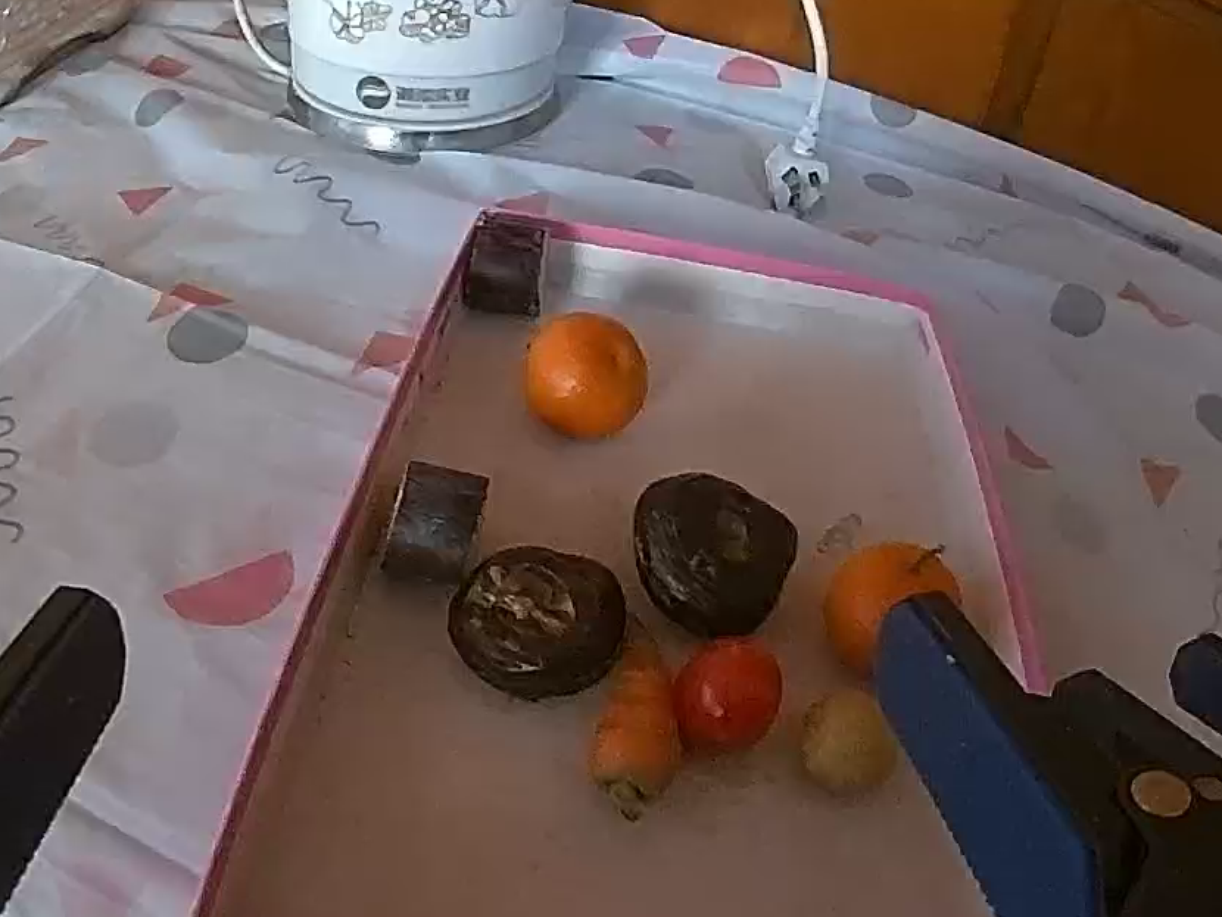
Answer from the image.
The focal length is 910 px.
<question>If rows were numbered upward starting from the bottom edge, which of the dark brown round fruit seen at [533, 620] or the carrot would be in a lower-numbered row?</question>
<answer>the carrot</answer>
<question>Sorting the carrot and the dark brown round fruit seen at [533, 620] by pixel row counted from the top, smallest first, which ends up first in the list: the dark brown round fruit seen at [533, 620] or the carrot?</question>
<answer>the dark brown round fruit</answer>
